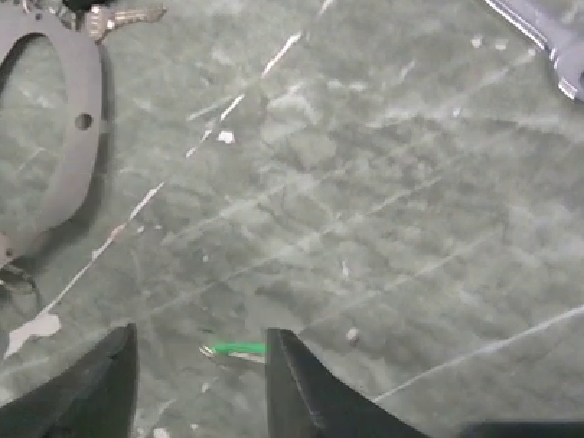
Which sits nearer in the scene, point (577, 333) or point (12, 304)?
point (577, 333)

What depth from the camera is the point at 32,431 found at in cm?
7.9

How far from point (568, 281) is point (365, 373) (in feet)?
0.295

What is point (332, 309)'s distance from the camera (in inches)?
10.77

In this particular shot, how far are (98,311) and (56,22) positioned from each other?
164 millimetres

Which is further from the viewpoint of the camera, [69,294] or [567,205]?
[69,294]

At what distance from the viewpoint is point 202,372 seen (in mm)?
273

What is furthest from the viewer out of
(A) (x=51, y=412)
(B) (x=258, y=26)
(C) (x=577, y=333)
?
(B) (x=258, y=26)

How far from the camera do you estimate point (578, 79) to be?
28.3 cm

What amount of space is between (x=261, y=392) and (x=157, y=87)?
0.161 m

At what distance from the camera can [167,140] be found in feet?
1.011

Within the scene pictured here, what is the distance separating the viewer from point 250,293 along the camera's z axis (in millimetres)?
280

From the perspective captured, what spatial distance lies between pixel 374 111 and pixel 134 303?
0.466 ft

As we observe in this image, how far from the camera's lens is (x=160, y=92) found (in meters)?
0.316

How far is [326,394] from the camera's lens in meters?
0.097

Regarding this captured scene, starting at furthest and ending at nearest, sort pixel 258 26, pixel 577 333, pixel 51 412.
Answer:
pixel 258 26
pixel 577 333
pixel 51 412

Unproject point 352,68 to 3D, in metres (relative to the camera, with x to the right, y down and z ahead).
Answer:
(0.027, -0.070, 0.305)

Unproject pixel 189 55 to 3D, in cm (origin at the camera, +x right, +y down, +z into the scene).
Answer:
(-5.3, -8.3, 32.0)

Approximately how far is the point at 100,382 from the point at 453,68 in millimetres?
241

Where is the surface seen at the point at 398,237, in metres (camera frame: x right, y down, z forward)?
(0.045, 0.008, 0.279)

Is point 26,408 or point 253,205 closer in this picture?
point 26,408

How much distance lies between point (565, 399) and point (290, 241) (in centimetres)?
12.8

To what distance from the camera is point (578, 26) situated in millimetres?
294
